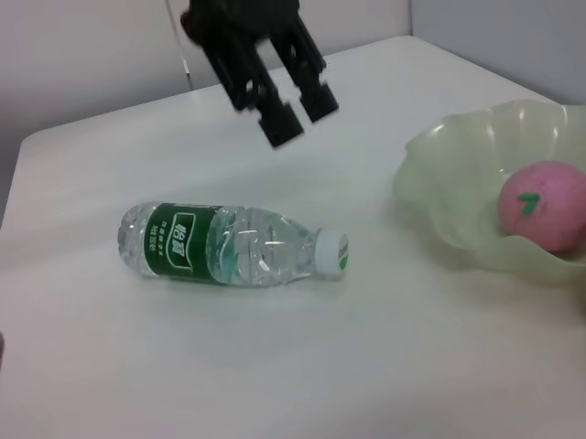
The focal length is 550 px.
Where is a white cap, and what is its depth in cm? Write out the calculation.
Pixel: (332, 242)
Endpoints: (331, 230), (331, 275)
Apparent span = 275 − 230 = 45 px
Physical span ≈ 3.2 cm
Distance from the camera = focal length × physical span / apparent span = 550 × 3.2 / 45 = 39.1 cm
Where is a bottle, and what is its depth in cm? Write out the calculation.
Pixel: (222, 244)
Endpoints: (118, 239), (347, 252)
Apparent span = √((347 − 118)² + (252 − 239)²) = 229 px
Physical span ≈ 18.1 cm
Distance from the camera = focal length × physical span / apparent span = 550 × 18.1 / 229 = 43.5 cm
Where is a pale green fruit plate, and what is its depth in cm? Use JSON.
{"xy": [454, 171], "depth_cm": 47.5}
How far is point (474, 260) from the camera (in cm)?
41.4
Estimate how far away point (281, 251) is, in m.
0.400
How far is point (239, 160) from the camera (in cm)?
61.0
